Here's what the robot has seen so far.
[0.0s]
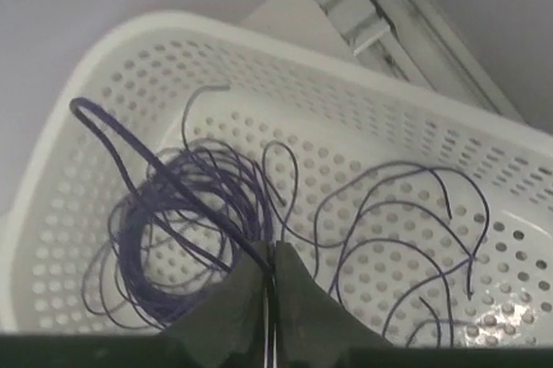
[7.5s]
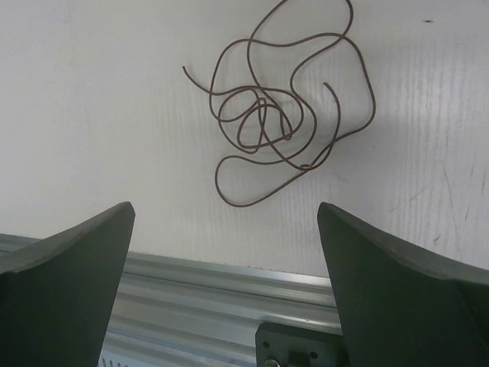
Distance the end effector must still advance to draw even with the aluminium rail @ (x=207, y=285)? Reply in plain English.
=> The aluminium rail @ (x=207, y=285): 25 mm.
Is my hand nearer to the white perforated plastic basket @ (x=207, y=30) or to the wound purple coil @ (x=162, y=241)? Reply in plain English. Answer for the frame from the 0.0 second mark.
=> the white perforated plastic basket
